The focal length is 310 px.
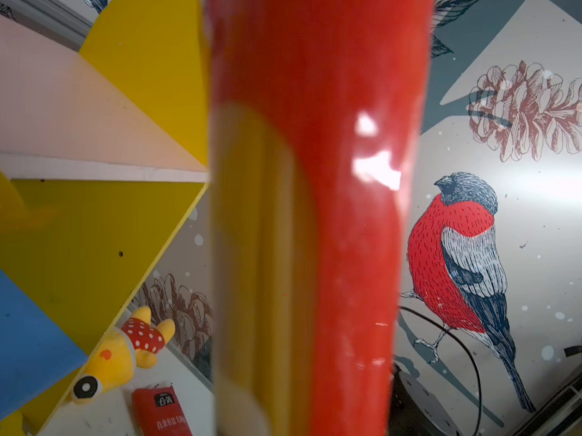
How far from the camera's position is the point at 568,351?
0.476m

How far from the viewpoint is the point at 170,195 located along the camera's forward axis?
343 millimetres

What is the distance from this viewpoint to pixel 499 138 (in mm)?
575

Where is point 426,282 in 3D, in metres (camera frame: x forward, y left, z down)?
(0.623, -0.270, 0.121)

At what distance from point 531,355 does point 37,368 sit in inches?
31.06

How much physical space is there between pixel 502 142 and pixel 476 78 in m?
0.118

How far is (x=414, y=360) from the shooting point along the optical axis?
0.644 m

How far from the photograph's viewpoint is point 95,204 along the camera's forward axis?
35.8cm

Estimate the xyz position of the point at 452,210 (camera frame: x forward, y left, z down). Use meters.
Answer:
(0.601, -0.308, -0.013)

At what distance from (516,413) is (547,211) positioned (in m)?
0.375

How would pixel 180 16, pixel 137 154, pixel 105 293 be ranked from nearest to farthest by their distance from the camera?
pixel 137 154
pixel 180 16
pixel 105 293

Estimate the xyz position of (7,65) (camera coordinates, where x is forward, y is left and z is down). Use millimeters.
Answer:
(198, 182, -91)

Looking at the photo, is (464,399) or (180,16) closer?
(180,16)

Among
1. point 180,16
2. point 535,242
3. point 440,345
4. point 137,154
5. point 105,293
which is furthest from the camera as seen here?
point 440,345

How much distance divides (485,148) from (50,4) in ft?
2.412

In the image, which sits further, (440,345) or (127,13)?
(440,345)

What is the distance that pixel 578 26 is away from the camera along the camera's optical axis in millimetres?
534

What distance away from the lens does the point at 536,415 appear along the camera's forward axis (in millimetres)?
603

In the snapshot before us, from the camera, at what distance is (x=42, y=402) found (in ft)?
1.299

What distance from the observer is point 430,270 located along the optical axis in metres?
0.619

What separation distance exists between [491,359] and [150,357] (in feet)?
2.120

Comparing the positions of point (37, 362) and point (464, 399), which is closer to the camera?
point (37, 362)

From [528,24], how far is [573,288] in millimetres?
451
